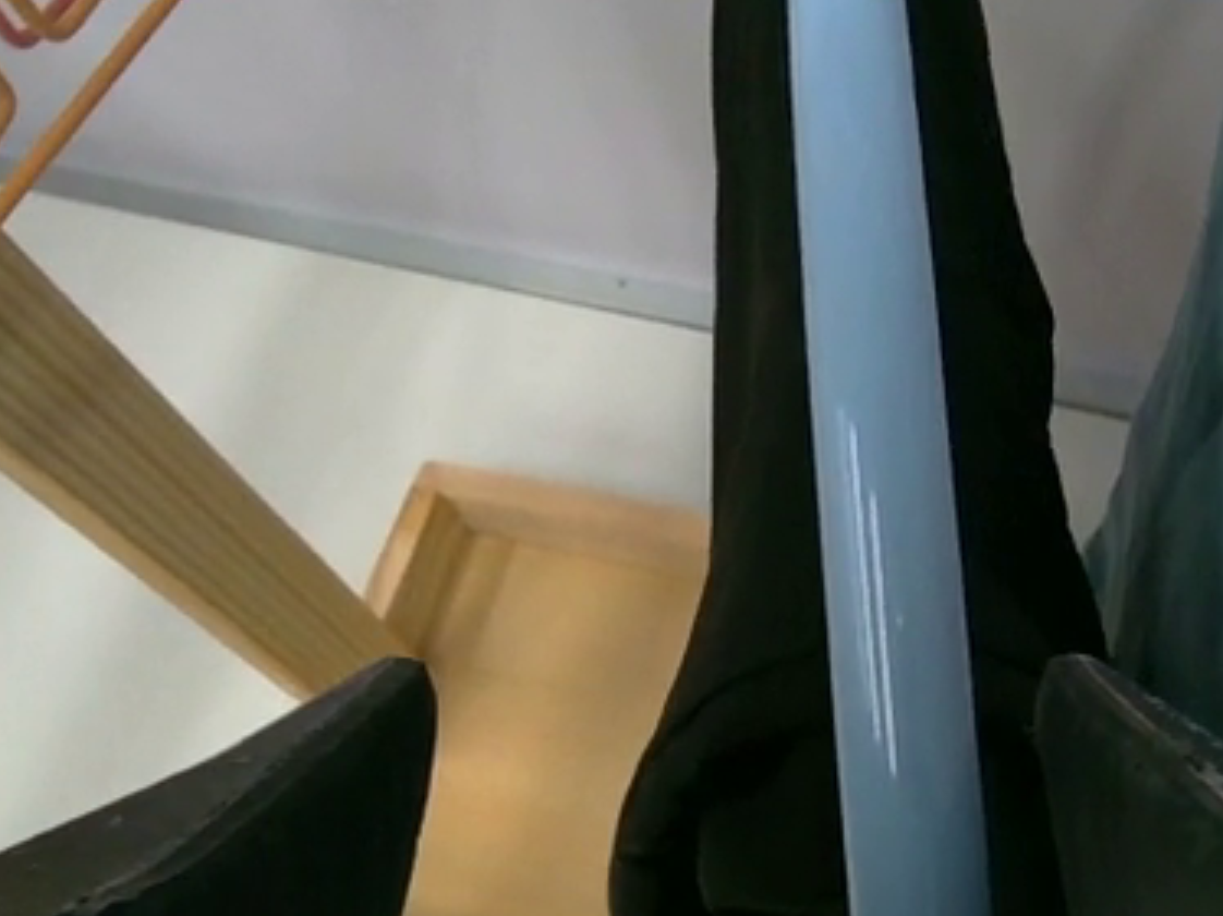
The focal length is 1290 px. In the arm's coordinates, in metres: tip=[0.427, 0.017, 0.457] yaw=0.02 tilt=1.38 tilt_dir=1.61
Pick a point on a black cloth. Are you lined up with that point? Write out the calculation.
Black cloth: pixel (734, 796)
Where the gripper would land if it went straight down: (777, 808)
Error right in the image ~ -0.007 m
Error up in the image ~ 0.003 m
Image right, in the arm's axes = (cos(yaw), sin(yaw)) = (cos(0.02), sin(0.02)) = (1.000, 0.020)
Image up, in the arm's axes = (-sin(yaw), cos(yaw)) = (-0.020, 1.000)
Move = error right * image right + error up * image up = -0.007 * (1.000, 0.020) + 0.003 * (-0.020, 1.000) = (-0.007, 0.003) m
New position = tip + move = (0.427, 0.017) + (-0.007, 0.003) = (0.420, 0.020) m
Distance to move = sqrt((-0.007)**2 + 0.003**2) = 0.008 m
Lined up (within 0.02 m)? 0.008 < 0.02, so yes
